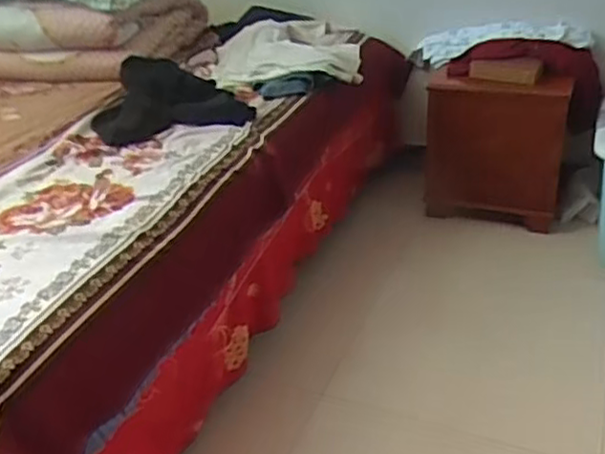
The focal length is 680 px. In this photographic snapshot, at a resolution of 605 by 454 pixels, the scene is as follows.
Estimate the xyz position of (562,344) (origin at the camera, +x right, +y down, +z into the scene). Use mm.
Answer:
(721, 326, 1906)

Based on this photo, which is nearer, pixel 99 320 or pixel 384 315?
pixel 99 320

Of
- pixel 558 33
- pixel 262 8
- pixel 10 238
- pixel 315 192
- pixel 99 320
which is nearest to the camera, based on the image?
pixel 99 320

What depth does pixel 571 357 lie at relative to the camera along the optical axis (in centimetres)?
189.1

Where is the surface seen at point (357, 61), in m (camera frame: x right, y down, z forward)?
(0.149, -0.446, 1.833)

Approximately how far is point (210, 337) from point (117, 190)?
0.357 meters

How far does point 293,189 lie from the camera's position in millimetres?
1629

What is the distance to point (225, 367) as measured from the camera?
150.7cm

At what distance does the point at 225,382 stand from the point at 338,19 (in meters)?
1.158

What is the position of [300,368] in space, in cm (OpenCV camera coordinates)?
(-0.5, 36.0, 174.3)

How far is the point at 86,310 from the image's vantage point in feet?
3.631

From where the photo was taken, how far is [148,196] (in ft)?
4.420

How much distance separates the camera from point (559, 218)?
2116 millimetres

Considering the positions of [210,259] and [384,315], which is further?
[384,315]

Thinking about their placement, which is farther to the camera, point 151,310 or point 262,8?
point 262,8

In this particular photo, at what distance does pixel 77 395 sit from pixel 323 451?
61.0cm

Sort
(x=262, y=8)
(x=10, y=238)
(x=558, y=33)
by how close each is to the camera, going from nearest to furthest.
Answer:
(x=10, y=238)
(x=558, y=33)
(x=262, y=8)

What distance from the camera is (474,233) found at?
6.814 ft

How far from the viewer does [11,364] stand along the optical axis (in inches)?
38.98

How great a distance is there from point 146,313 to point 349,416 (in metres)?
0.573

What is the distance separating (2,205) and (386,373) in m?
1.054

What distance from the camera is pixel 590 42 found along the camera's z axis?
2.006 m

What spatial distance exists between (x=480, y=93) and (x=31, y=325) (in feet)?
4.406
